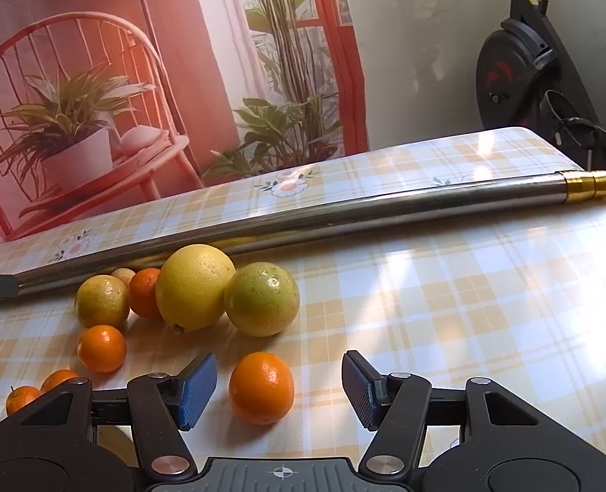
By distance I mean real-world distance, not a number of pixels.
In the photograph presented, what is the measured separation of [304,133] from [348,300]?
68.9 centimetres

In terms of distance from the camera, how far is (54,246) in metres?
0.40

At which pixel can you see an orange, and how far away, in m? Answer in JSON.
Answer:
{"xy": [261, 388], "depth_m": 0.174}

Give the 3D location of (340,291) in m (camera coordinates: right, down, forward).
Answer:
(0.026, 0.031, 0.253)

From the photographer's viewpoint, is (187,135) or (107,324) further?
(187,135)

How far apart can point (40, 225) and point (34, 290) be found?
36.1cm

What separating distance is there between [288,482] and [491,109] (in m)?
1.28

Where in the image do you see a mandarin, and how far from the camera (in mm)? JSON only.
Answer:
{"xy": [145, 292], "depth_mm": 248}

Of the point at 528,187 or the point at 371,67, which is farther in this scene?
the point at 371,67

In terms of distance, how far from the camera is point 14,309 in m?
0.31

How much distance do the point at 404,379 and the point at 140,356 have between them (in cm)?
21.2

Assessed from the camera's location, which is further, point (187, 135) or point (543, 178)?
point (187, 135)

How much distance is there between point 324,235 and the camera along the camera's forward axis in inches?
11.33

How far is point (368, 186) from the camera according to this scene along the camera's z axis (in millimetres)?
353

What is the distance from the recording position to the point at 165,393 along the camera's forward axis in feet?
0.30

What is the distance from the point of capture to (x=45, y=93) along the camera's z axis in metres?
0.48

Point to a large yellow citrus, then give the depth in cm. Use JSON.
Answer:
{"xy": [195, 287], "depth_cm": 22.3}

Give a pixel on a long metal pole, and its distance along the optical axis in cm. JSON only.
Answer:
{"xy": [344, 215], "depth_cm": 28.1}

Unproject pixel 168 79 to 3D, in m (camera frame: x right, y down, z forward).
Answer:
(-0.253, -0.329, 0.623)

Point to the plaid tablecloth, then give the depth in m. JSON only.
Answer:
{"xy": [491, 322], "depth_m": 0.205}

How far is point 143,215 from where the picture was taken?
1.332 ft

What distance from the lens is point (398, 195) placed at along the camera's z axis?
0.28 meters
